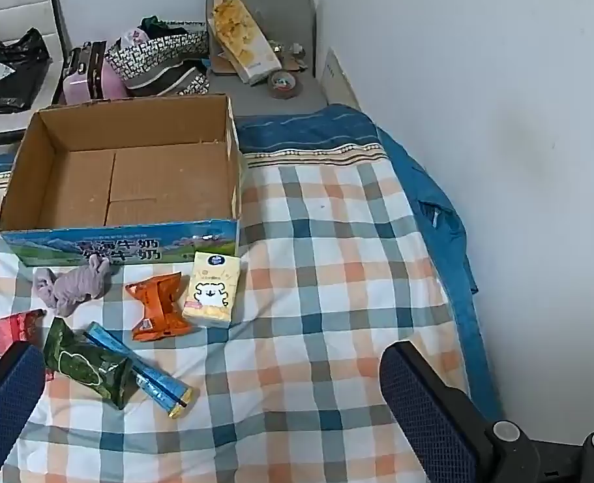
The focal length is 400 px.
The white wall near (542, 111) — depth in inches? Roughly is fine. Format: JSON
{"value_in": 21}
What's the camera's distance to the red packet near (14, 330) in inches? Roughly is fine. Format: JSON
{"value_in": 20}
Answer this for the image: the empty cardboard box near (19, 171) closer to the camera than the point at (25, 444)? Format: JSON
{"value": false}
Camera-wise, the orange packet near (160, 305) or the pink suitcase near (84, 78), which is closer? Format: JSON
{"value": "orange packet"}
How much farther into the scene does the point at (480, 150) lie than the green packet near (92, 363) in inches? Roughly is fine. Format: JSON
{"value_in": 9}
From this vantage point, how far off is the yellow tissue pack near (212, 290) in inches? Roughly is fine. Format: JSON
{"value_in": 24}
